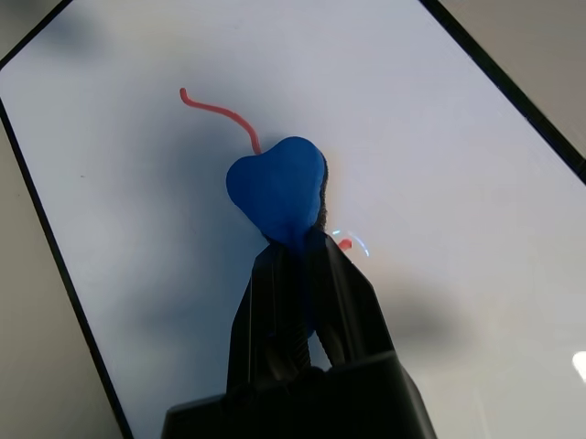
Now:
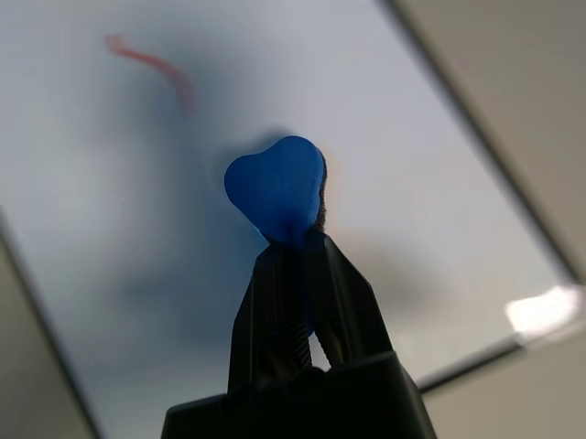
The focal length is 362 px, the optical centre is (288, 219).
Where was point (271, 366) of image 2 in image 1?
on the gripper
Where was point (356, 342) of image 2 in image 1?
on the gripper
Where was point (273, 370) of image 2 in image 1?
on the gripper
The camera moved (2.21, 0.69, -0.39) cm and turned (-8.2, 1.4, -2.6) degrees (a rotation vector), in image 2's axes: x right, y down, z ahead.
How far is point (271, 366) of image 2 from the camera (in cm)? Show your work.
Match in image 1: it moves with the camera, so can't triangulate
Estimated depth ≈ 8.2 cm
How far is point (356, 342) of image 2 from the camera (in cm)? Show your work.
Match in image 1: it moves with the camera, so can't triangulate
Estimated depth ≈ 7.9 cm
